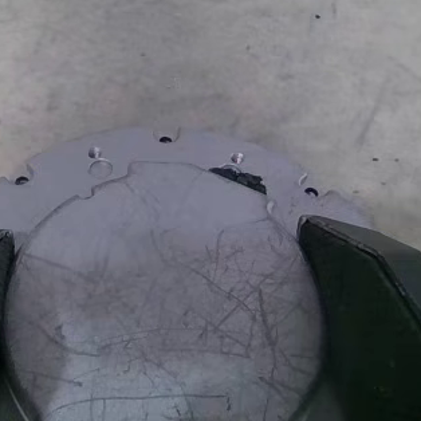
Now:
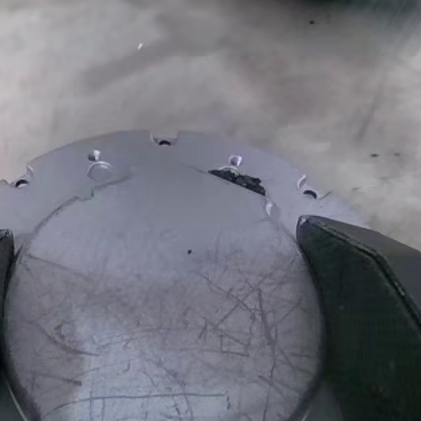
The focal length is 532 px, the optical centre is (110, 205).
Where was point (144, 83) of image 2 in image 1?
[144, 67]
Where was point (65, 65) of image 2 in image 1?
[61, 40]
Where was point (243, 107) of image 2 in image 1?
[245, 100]
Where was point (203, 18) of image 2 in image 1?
[206, 2]
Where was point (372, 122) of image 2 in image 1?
[373, 125]
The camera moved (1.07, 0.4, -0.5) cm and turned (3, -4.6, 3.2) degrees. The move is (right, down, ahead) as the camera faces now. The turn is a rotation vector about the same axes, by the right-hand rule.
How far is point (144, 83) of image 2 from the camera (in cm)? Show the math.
Match in image 1: (144, 67)
Lens distortion: small
With the camera's turn undone = (144, 67) rotated by (-3, 4.6, -3.2) degrees = (180, 93)
Parallax in x = 180 - 144 = 36 px
Pixels from centre = 180 - 110 = 70 px
Depth = (focal length · move right - pixels from centre · move ahead) / parallax = (532 · 1.07 - 70 · (-0.5)) / 36 = (569.24 - (-35)) / 36 = 604.24 / 36 = 16.8 cm
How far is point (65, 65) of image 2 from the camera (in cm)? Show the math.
Match in image 1: (61, 40)
Lens distortion: small
With the camera's turn undone = (61, 40) rotated by (-3, 4.6, -3.2) degrees = (96, 73)
Parallax in x = 96 - 65 = 31 px
Pixels from centre = 96 - 110 = -14 px
Depth = (focal length · move right - pixels from centre · move ahead) / parallax = (532 · 1.07 - (-14) · (-0.5)) / 31 = (569.24 - 7) / 31 = 562.24 / 31 = 18.1 cm
